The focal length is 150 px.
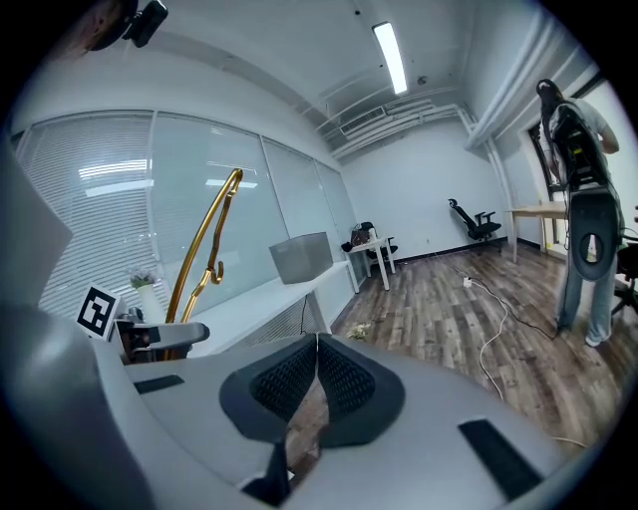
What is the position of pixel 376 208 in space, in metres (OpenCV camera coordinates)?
(1.255, -1.105, 3.183)

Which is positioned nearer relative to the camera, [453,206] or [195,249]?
[195,249]

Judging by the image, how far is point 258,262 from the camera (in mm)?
1176

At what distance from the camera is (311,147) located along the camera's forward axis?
231.2cm

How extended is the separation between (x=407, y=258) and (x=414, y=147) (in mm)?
2448

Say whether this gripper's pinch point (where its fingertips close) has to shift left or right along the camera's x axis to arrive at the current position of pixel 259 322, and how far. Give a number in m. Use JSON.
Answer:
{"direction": "left", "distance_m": 0.185}

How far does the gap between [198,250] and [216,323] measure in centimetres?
56.8

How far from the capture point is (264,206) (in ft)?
4.331

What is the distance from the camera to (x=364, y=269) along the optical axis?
307.2 centimetres

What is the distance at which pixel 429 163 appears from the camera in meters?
2.434

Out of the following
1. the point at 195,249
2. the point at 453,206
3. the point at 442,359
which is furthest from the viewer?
the point at 453,206

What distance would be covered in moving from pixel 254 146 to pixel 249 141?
2.94 inches

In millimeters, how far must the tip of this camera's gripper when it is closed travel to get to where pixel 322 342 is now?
13

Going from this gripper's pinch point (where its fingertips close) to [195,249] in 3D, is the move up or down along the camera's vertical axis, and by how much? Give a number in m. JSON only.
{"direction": "up", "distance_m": 0.066}

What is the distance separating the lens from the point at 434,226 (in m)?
2.683

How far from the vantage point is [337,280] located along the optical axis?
82.53 inches

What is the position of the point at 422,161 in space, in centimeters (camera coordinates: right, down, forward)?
(213.4, -201.7, 249.3)

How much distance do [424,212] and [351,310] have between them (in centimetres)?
253.2

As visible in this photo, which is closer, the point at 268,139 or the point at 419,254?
the point at 268,139

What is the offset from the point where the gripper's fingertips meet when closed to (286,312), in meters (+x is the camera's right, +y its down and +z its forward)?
(-0.297, 0.439, 1.189)

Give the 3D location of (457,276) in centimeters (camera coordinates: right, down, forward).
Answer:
(191.5, 26.2, 167.9)

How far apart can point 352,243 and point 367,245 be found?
259 mm

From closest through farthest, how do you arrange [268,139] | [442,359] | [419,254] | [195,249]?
[195,249] < [442,359] < [268,139] < [419,254]

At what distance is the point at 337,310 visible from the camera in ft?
6.398

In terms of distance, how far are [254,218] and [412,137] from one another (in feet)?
11.918

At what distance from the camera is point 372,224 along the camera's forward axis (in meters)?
3.283

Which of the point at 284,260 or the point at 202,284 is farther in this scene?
the point at 284,260
